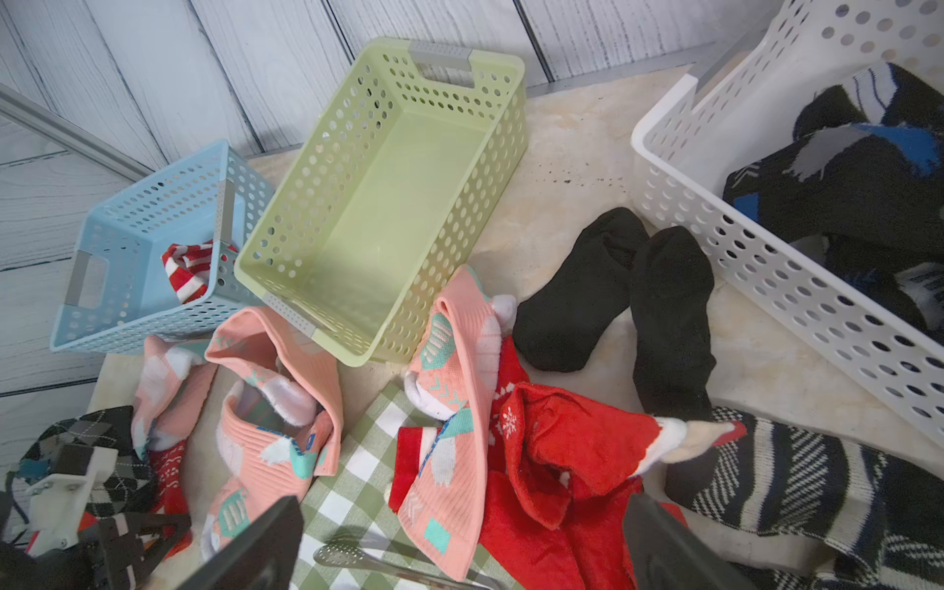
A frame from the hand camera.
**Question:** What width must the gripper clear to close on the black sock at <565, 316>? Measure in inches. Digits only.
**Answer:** 2.5

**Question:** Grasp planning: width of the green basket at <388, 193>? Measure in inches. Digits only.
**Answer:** 8.4

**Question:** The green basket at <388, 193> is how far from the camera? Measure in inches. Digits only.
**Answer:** 16.0

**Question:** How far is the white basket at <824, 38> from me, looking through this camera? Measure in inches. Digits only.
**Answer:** 10.8

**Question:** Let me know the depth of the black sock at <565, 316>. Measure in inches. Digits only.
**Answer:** 11.6

